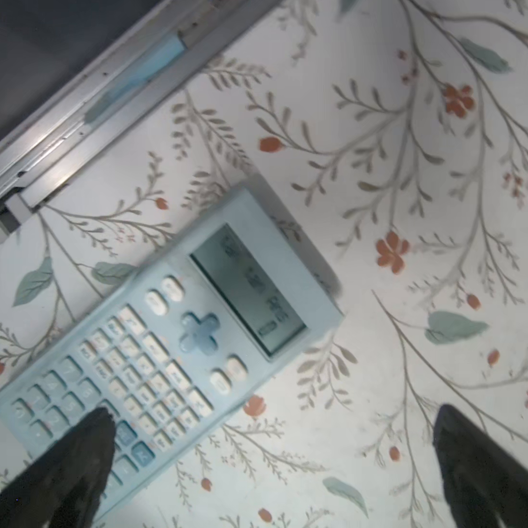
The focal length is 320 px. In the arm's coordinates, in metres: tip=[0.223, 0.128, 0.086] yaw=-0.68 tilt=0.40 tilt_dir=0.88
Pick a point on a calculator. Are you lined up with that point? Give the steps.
Calculator: pixel (222, 306)
Where the gripper would land: (265, 345)
Gap right in the picture ~ -0.019 m
Gap up in the picture ~ 0.018 m
Picture right, in the arm's axes = (cos(yaw), sin(yaw)) = (cos(-0.68), sin(-0.68)) = (0.778, -0.629)
Picture up, in the arm's axes = (-sin(yaw), cos(yaw)) = (0.629, 0.778)
Move = gap right * picture right + gap up * picture up = -0.019 * (0.778, -0.629) + 0.018 * (0.629, 0.778) = (-0.003, 0.026) m
New position = tip + move = (0.223, 0.128) + (-0.003, 0.026) = (0.220, 0.154) m
Distance to move = sqrt((-0.003)**2 + 0.026**2) = 0.026 m
Lined up (within 0.02 m)? 0.026 >= 0.02, so no
